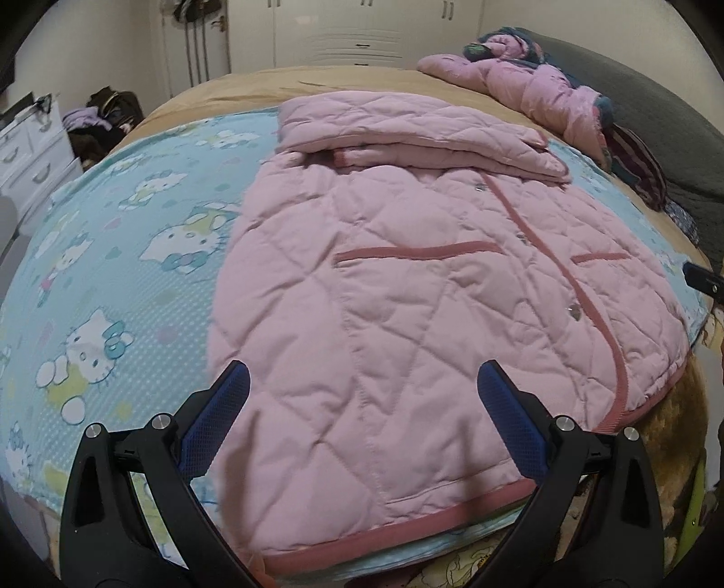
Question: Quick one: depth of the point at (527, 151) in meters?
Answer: Approximately 0.326 m.

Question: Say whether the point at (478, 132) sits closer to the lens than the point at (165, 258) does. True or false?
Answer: False.

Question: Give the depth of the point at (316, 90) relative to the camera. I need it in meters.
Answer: Approximately 0.678 m.

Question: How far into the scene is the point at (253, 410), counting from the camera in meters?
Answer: Approximately 0.121 m.

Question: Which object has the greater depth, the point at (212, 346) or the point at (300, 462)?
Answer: The point at (212, 346).

